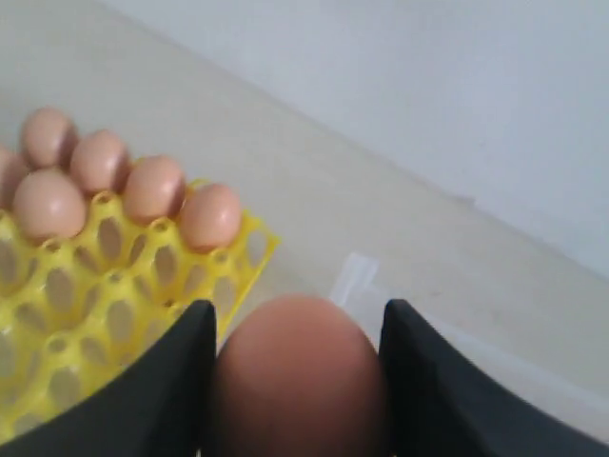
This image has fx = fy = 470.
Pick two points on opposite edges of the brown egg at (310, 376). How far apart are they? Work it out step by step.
Actual size ≈ 3.4 cm
Edges: (214, 376), (383, 376)
Apparent size = 383 - 214 = 169 px
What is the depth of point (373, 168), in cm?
48.6
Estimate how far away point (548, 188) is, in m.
0.42
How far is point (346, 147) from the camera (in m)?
0.50
